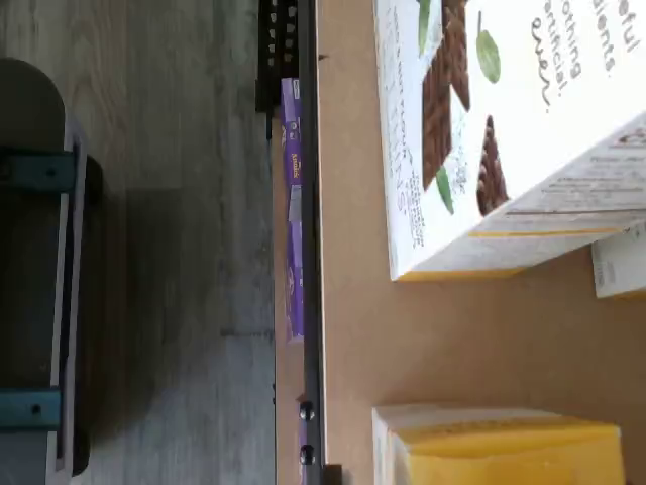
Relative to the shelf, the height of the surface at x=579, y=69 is 16.4 centimetres.
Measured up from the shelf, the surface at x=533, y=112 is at 14.6 centimetres.
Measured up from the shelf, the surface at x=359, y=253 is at 0.0 centimetres.
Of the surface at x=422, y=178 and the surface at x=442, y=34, the surface at x=422, y=178 is lower.
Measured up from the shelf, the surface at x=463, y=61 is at 11.4 centimetres.
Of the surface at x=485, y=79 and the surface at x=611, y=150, the surface at x=611, y=150 is higher.
